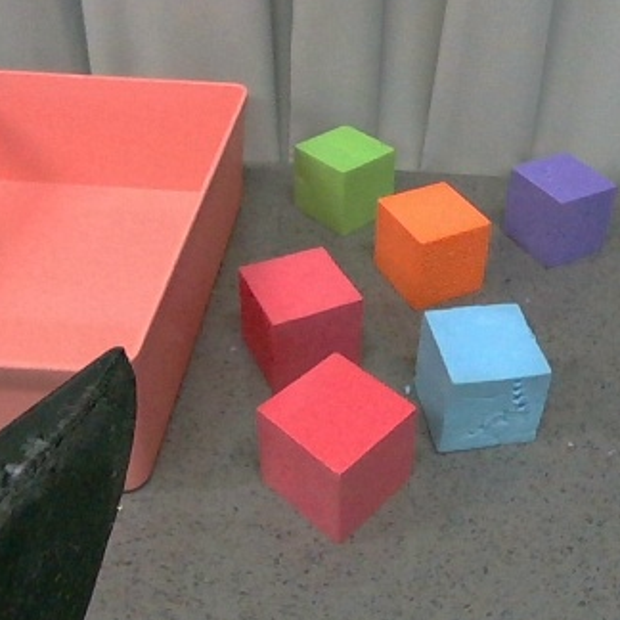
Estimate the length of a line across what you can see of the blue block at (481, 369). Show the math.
Actual size ≈ 8.0 cm
Edge pixels: (475, 307), (490, 444)
Size in pixels = √((490 − 475)² + (444 − 307)²) = 138 px
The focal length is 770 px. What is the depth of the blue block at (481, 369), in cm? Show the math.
Distance = focal length × actual size / size in pixels = 770 × 8.0 / 138 = 44.6 cm
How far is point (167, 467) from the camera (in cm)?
42.5
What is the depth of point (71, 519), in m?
0.082
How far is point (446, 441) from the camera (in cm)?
43.8
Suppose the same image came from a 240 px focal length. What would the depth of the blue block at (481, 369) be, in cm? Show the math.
Distance = focal length × actual size / size in pixels = 240 × 8.0 / 138 = 13.9 cm
